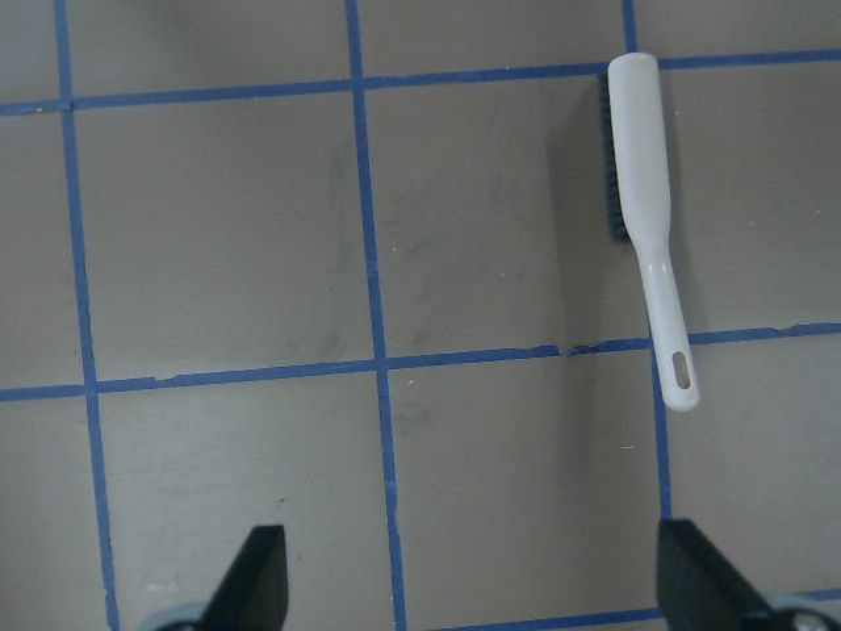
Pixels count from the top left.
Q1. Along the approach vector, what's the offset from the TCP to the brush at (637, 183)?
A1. 32.2 centimetres

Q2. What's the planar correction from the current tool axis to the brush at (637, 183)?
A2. Right: 15.3 centimetres and up: 13.1 centimetres

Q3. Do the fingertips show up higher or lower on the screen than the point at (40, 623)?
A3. Higher

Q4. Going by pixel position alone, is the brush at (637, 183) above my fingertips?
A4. Yes

